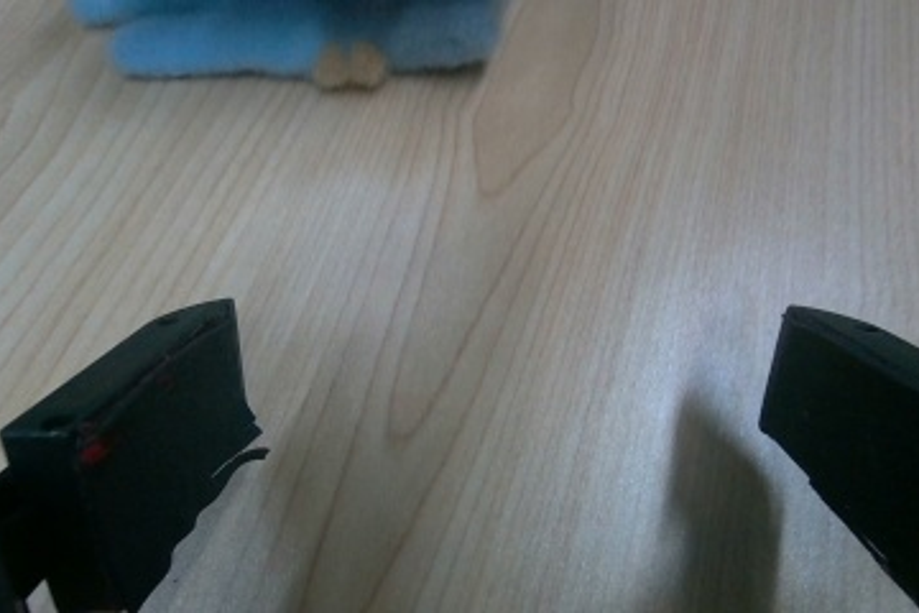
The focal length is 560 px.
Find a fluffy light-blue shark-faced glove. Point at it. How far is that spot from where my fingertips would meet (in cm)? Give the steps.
Where the fingertips would meet: at (499, 343), depth ~ 11.4 cm
Fluffy light-blue shark-faced glove: at (338, 42), depth ~ 13.8 cm
Ahead = object depth - fingertip depth = 13.8 - 11.4 = 2.4 cm
Right of the fingertips ~ -3.8 cm
Down from the fingertips ~ -7.4 cm
Total distance = sqrt(ahead**2 + right**2 + down**2) = sqrt(2.4**2 + (-3.8)**2 + (-7.4)**2) = 8.7 cm
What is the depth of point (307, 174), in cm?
13.3
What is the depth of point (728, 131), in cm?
13.4
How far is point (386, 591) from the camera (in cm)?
9.4
